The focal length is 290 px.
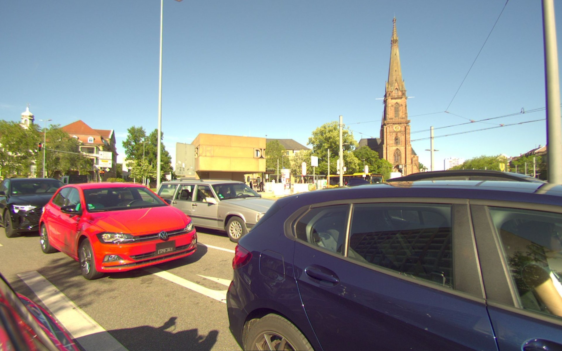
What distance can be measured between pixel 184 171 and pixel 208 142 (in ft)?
79.2

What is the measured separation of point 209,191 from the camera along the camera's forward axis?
814cm

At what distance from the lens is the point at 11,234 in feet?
25.5

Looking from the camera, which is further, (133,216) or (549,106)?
(549,106)

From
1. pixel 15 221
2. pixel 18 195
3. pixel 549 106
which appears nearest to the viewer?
pixel 549 106

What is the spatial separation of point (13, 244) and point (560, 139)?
42.1ft

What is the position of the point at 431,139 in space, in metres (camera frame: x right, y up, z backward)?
(15.96, 3.47, -30.07)

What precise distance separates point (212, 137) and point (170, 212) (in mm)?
34094

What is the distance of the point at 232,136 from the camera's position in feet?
129

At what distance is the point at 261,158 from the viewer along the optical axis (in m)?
41.0

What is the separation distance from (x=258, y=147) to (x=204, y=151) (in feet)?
24.0

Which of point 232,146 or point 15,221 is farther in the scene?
point 232,146

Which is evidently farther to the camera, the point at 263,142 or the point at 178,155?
the point at 263,142

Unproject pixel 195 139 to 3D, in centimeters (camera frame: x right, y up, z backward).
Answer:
(-1130, 477, -4093)

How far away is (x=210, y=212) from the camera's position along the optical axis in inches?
286

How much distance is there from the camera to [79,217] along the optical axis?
15.4 ft

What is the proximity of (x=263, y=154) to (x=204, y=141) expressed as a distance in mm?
8236

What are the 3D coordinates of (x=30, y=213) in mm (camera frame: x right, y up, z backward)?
(-6555, -1004, -7764)

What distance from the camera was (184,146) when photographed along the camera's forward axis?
1494cm

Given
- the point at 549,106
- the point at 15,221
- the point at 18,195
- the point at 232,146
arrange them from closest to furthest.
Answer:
the point at 549,106 < the point at 15,221 < the point at 18,195 < the point at 232,146

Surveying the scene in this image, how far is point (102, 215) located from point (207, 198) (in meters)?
3.69

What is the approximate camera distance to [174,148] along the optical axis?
1441 centimetres

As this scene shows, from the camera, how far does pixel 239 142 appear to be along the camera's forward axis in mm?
39603
